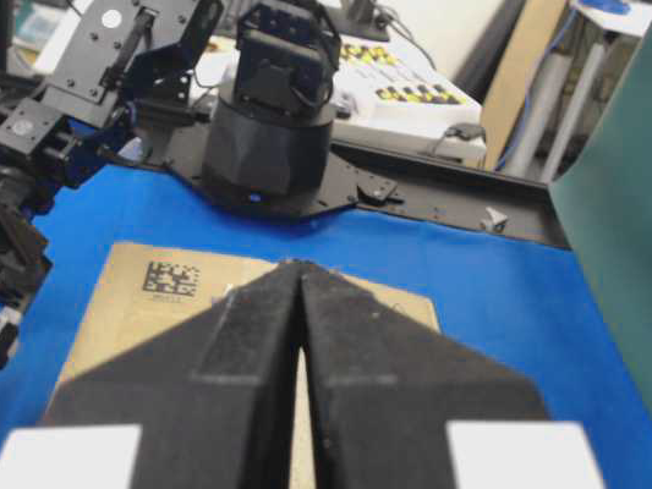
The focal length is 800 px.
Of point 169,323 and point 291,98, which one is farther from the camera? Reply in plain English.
In terms of distance to the camera, between point 291,98 and point 169,323 the larger belongs to point 291,98.
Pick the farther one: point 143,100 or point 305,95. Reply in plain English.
Out of point 143,100 and point 305,95, the one further from the camera is point 143,100.
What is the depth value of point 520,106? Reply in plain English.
In camera coordinates, point 520,106 has a depth of 2851 millimeters.
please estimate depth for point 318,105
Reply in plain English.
The estimated depth of point 318,105 from the camera is 747 millimeters.
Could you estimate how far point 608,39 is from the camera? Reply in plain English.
Point 608,39 sits 2602 millimeters from the camera.
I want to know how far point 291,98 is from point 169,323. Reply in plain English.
As the crow flies, point 291,98 to point 169,323 is 359 millimeters.
